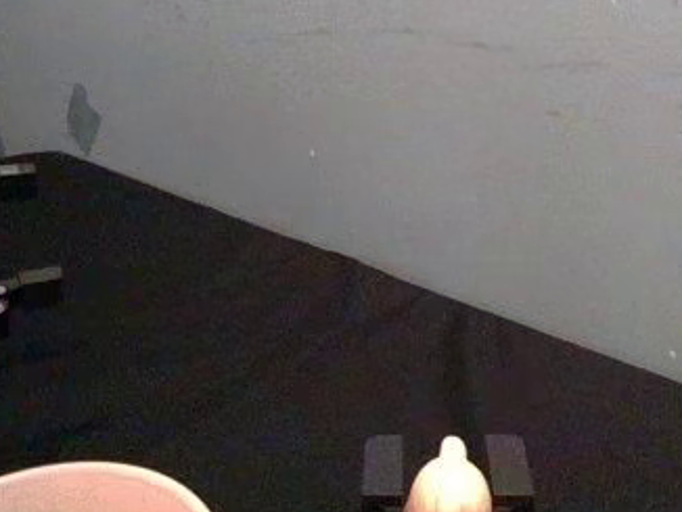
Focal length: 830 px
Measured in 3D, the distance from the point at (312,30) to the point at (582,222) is 0.233m.
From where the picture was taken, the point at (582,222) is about 0.474m away.
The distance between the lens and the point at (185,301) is 0.586m.
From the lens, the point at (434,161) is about 0.537m away.
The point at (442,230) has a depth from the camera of 0.554m.
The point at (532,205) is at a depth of 0.494m.
